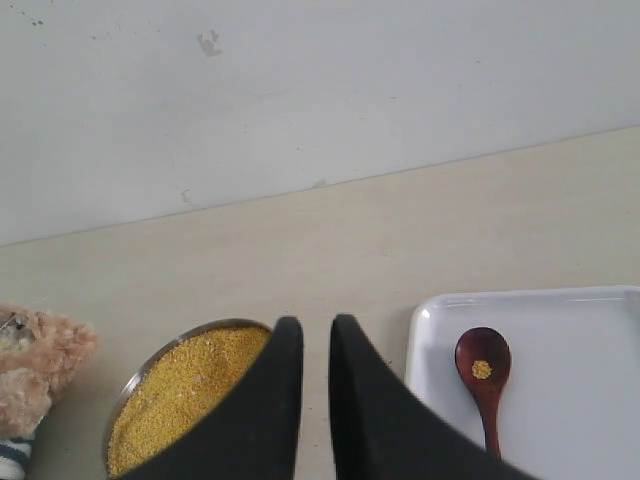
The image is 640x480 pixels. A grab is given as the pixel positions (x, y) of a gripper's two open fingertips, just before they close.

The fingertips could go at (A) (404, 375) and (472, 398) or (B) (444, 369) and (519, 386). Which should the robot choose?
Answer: B

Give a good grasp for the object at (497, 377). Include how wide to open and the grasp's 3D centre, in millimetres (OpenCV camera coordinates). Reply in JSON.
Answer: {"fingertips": [[431, 357], [537, 391]], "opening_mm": 83, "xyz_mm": [126, 120, 384]}

